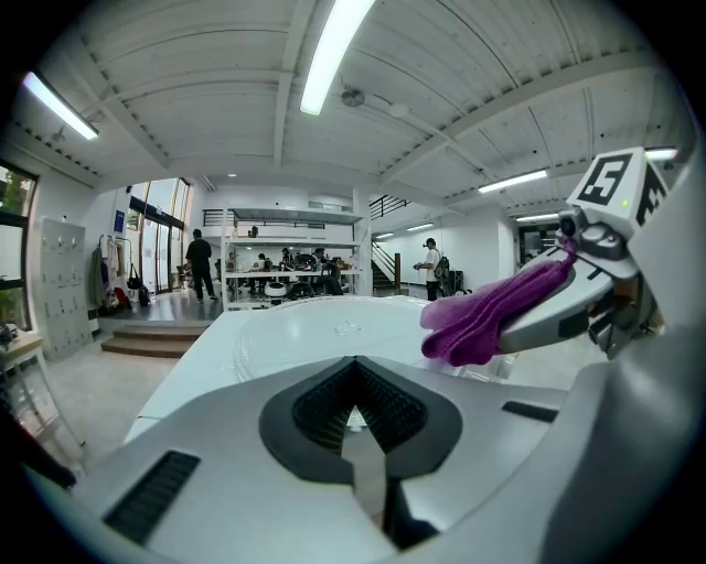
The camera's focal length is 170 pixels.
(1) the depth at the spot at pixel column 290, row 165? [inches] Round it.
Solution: 92
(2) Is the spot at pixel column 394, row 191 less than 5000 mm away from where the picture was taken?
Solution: yes
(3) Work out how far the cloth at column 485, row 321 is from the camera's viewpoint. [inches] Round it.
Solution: 4
